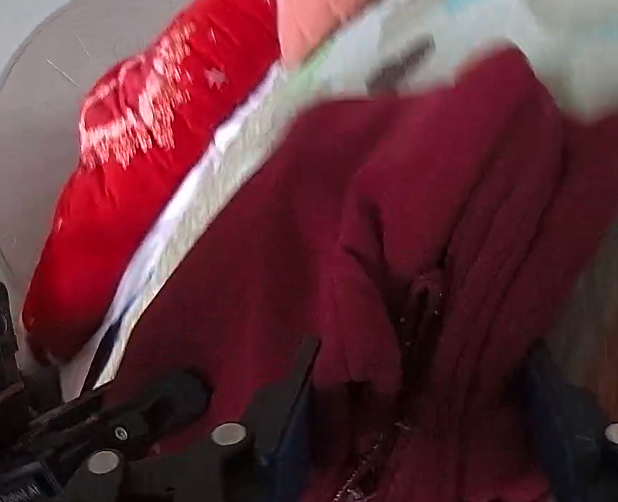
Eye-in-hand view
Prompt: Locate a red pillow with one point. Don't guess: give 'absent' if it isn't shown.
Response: (152, 156)

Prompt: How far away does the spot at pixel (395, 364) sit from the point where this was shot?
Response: 0.111 m, roughly.

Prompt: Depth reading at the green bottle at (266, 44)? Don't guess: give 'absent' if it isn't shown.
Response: absent

